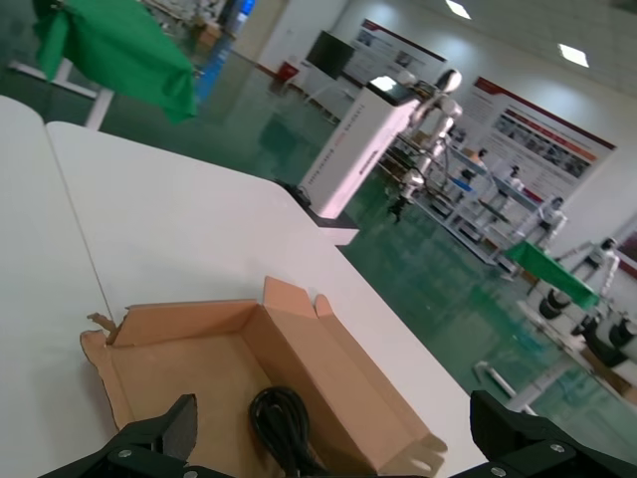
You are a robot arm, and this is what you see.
Can you measure the surface at column 504, row 249 to the surface at column 343, row 214?

Somewhere around 2.52 m.

Can you measure the surface at column 544, row 264 to the surface at column 523, row 210?

Somewhere around 0.88 m.

Can you measure the surface at column 437, row 62 to the surface at column 347, row 74?

Somewhere around 1.22 m.

